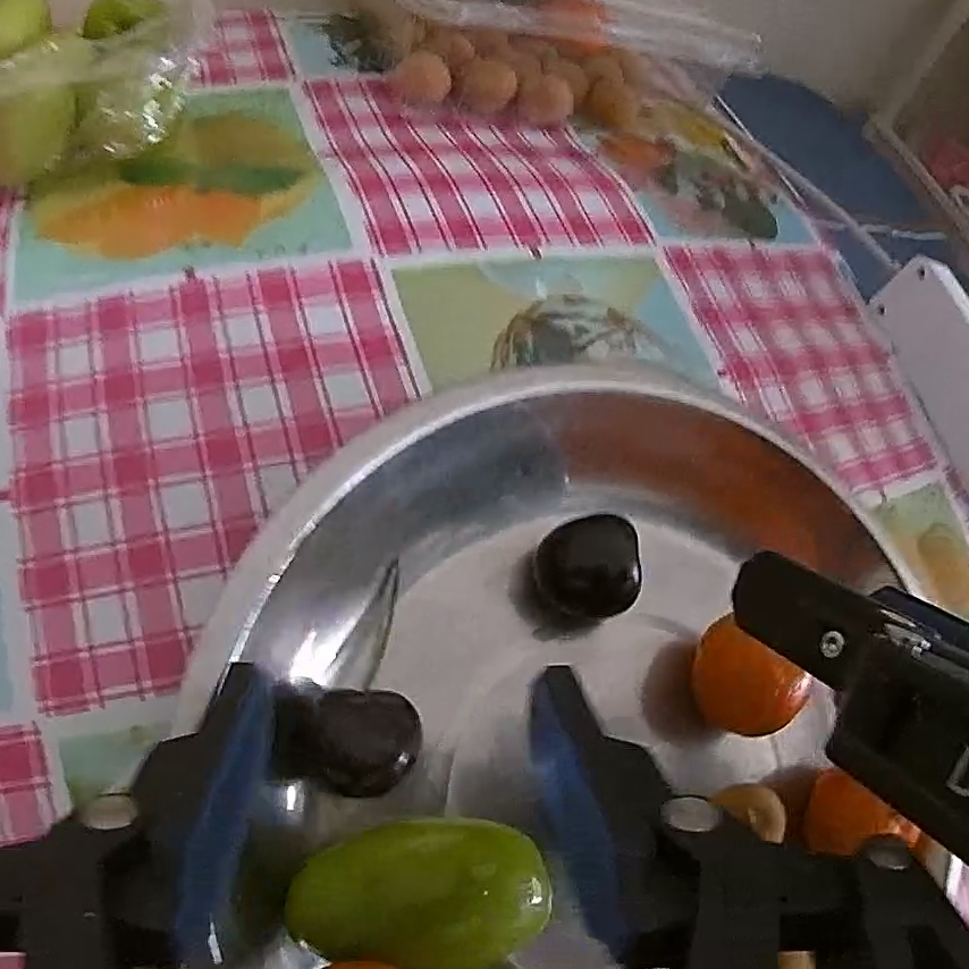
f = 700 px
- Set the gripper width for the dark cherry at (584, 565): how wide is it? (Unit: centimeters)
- 2.9 cm.
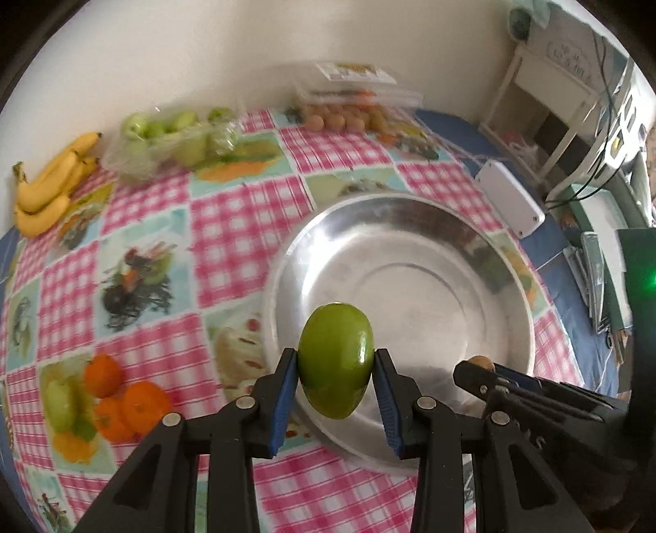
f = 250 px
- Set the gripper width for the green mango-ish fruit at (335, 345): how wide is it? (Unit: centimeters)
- 3.3 cm.
